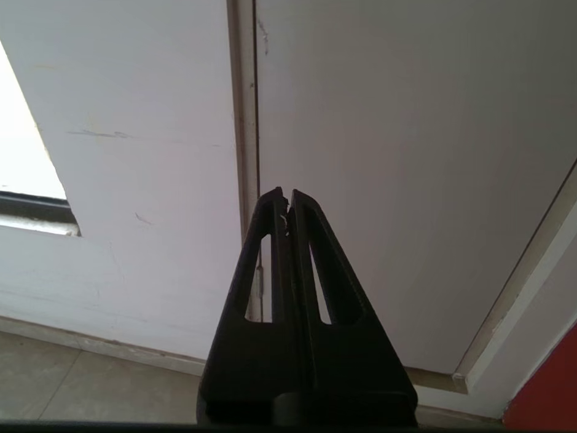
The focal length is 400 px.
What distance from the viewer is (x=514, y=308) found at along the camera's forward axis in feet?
2.723

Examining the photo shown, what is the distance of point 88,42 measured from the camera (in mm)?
592

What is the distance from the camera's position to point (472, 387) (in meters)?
0.995

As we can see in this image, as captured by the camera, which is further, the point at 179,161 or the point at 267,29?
the point at 179,161

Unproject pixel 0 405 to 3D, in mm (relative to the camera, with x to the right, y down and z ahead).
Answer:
(-847, 557, 1104)

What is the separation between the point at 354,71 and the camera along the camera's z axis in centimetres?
59.8

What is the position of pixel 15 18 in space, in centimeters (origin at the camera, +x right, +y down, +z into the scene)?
(-41.8, -30.4, 58.0)

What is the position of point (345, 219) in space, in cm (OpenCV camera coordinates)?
(10.6, 0.5, 77.9)

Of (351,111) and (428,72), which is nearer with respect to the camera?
(428,72)

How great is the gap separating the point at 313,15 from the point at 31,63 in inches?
18.15

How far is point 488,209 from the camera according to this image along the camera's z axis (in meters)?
0.714

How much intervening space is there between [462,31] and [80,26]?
0.538 meters

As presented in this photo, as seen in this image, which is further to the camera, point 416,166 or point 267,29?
point 416,166

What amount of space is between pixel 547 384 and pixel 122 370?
1094 millimetres

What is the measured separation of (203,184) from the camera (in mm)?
742

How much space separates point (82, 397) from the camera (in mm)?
1132

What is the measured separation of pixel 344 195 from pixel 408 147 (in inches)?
5.50

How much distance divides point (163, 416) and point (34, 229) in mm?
618

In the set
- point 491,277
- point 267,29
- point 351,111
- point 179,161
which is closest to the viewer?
point 267,29

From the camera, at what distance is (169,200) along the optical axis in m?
0.781

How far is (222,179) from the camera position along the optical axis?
0.728 metres

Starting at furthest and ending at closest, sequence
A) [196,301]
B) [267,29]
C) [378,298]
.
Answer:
1. [196,301]
2. [378,298]
3. [267,29]

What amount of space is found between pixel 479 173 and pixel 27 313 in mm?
1286
